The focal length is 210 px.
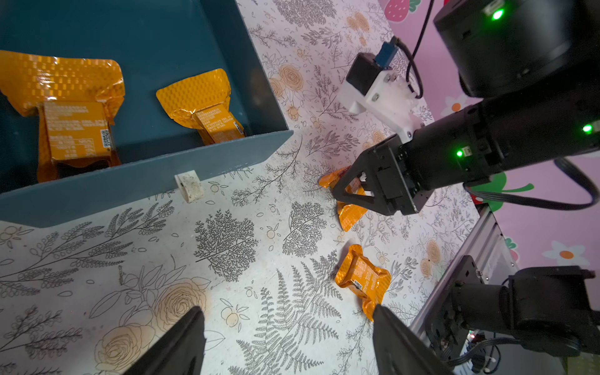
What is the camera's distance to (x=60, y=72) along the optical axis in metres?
0.144

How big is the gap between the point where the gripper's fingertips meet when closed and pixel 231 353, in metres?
0.120

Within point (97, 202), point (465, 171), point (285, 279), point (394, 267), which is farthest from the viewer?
point (394, 267)

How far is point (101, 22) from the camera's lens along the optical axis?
0.601ft

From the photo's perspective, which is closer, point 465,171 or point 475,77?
point 475,77

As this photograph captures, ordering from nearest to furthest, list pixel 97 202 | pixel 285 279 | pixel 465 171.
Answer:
1. pixel 97 202
2. pixel 465 171
3. pixel 285 279

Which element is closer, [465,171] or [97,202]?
[97,202]

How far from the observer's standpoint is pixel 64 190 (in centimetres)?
10.6

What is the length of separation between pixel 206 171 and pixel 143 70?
0.356ft

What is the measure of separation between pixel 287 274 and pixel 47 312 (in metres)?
0.172

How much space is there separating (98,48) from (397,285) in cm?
40.2

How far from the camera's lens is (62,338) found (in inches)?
5.26

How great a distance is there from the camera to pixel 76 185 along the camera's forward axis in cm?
10.8

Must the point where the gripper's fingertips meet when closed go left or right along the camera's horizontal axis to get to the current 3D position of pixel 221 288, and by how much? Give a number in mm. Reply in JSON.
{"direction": "left", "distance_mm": 62}

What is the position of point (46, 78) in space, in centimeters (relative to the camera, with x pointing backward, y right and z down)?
(-14.0, -16.4, -7.3)

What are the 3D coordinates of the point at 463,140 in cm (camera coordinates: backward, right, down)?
(-16.1, 13.2, -3.9)

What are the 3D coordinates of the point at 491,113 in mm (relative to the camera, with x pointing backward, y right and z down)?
(-147, 139, -53)

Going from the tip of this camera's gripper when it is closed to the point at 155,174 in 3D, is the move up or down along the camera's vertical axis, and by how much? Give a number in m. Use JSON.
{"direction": "up", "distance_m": 0.063}

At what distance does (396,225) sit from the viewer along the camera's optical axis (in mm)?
319

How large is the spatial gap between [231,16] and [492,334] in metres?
0.550

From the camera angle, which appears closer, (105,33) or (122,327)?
(122,327)

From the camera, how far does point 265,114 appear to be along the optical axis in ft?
0.684

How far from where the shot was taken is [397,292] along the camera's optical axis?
11.19 inches

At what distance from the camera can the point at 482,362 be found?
1.086 feet

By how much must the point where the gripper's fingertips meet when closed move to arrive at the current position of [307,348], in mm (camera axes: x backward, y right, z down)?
(-112, 15, 92)

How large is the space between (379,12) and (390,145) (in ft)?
1.527

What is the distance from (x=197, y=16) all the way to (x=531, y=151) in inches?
12.59
